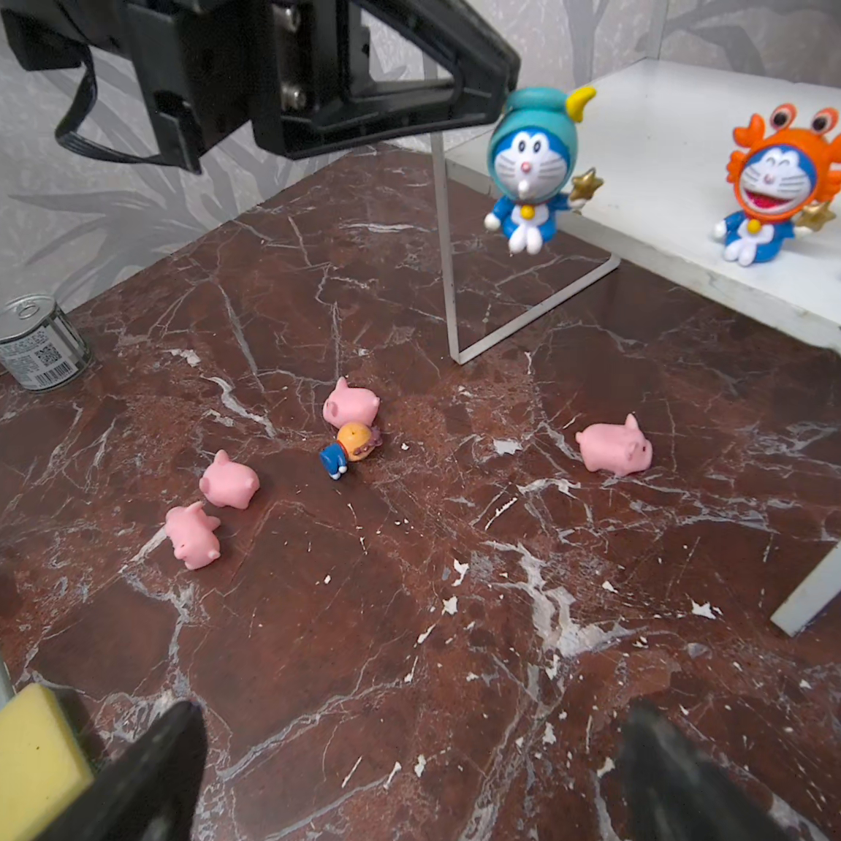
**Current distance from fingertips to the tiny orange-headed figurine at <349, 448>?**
Around 28.3 cm.

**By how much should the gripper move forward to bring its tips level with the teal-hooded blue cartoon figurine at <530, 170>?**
Around 11.5 cm.

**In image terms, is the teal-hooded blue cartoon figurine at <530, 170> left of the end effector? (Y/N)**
N.

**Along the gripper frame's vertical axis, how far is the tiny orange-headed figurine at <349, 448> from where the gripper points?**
8.4 cm down.

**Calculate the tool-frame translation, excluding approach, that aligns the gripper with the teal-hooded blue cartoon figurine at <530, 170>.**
4.2 cm right, 8.9 cm up.

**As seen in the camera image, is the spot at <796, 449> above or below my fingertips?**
Above.

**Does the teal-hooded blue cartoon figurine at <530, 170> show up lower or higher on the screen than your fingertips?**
Higher.

